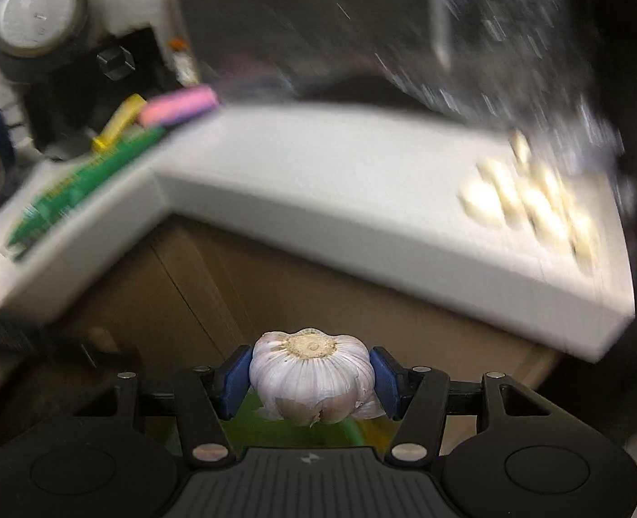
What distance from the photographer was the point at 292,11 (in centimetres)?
27.8

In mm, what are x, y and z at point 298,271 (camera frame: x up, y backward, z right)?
(-12, -319, -19)

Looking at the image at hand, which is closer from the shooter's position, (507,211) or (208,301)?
(507,211)

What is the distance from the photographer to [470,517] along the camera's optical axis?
38 mm

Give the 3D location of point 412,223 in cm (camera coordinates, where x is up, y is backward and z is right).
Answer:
(2.3, -20.4, 5.9)

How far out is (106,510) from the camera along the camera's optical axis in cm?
3.4

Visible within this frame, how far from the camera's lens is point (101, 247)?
286mm

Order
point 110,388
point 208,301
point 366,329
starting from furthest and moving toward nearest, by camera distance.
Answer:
point 208,301 → point 366,329 → point 110,388

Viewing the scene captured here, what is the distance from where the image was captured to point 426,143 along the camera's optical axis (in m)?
0.276

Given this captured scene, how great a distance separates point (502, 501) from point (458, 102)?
0.308 metres

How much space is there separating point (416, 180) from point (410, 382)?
178 millimetres

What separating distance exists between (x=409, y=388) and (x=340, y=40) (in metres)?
0.315

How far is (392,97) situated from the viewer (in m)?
0.310

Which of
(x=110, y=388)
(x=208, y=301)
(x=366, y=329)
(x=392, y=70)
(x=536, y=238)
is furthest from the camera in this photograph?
(x=208, y=301)

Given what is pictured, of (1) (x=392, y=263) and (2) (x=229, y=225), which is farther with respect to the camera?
(2) (x=229, y=225)

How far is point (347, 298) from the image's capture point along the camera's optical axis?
309mm

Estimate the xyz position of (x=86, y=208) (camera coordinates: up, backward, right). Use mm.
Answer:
(55, -289, -242)

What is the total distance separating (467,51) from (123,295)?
0.423m

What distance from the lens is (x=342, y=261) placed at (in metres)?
0.252

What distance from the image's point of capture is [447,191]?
22.4cm

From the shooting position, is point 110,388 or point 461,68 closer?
point 110,388

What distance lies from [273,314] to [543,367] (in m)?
0.322

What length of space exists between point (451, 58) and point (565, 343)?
0.788 ft
